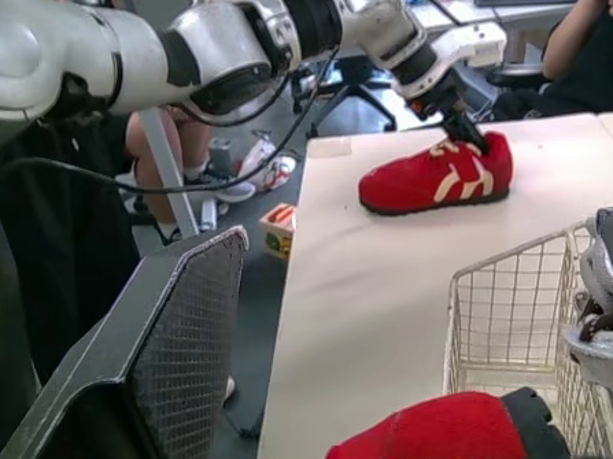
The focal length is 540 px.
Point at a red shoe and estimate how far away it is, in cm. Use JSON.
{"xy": [450, 174], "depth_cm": 53.8}
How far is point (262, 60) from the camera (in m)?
0.41
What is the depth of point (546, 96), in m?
1.13
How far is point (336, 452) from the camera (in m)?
0.17
